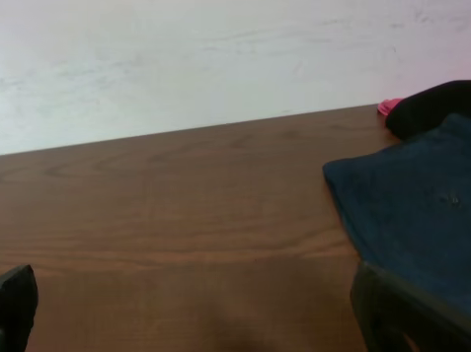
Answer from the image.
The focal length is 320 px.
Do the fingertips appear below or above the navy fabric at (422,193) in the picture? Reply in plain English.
In the picture, the fingertips are below the navy fabric at (422,193).
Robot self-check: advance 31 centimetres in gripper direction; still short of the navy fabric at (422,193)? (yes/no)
no
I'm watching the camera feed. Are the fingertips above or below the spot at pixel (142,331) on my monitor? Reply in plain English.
In the frame, the fingertips are above the spot at pixel (142,331).
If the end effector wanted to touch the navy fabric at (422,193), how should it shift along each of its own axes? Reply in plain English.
The TCP reaches the navy fabric at (422,193) after a tool-frame translation of 24.8 centimetres to the right, 9.1 centimetres down and 23.3 centimetres forward.
